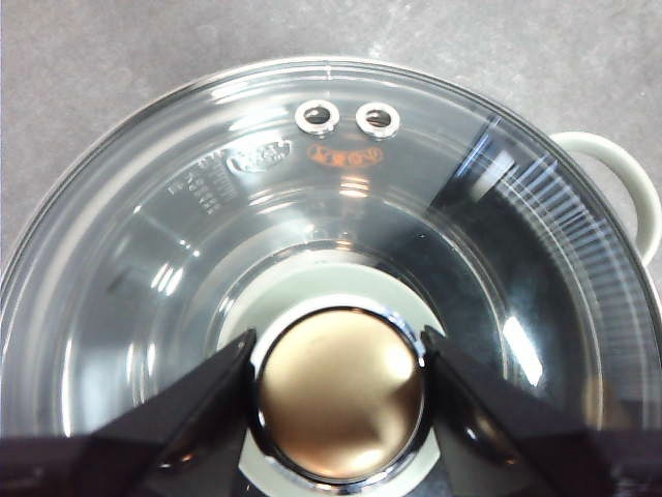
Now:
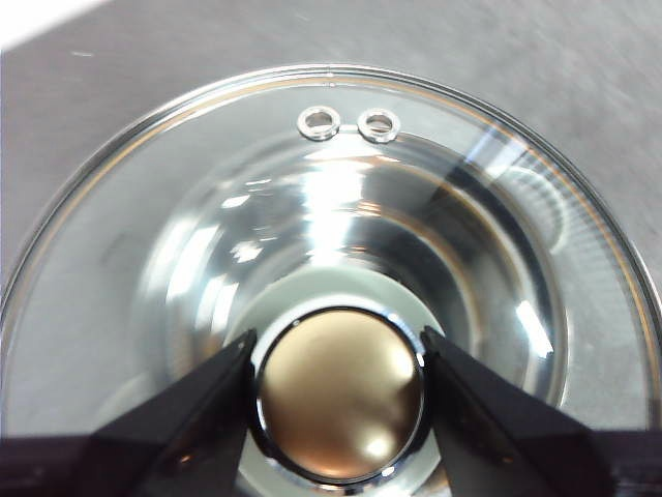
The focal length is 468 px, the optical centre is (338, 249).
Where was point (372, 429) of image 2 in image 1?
moved
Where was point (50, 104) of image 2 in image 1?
out of view
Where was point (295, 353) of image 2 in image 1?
moved
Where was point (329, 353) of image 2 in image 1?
moved
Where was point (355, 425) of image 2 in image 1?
moved
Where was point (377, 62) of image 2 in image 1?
out of view
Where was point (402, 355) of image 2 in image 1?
moved
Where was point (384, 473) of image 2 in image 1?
moved
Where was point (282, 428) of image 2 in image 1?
moved
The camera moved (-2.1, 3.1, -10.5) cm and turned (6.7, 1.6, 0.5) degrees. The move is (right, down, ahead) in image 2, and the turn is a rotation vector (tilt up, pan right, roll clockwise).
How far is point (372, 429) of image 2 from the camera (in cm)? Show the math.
In image 1: it moved, so can't triangulate
Depth by eye ~ 10.1 cm
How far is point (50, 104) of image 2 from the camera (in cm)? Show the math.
In image 1: out of view, so can't triangulate
Depth by eye ~ 45.7 cm
